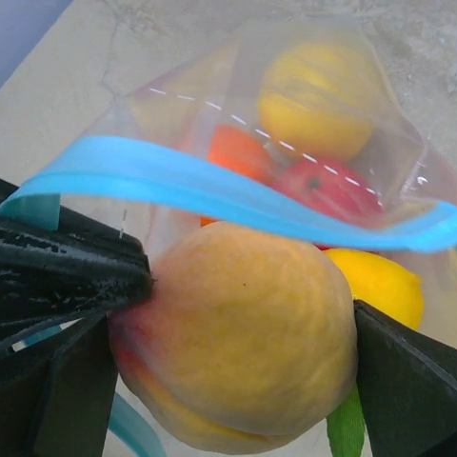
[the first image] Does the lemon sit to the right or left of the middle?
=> right
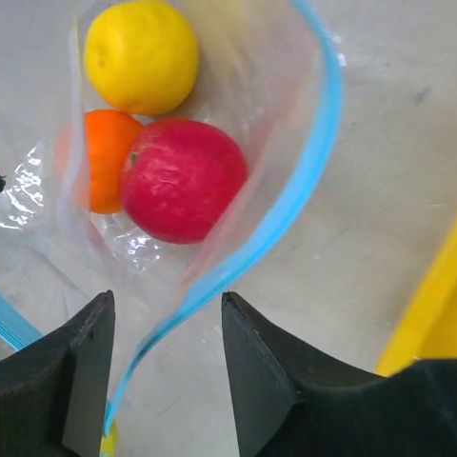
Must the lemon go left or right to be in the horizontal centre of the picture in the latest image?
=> right
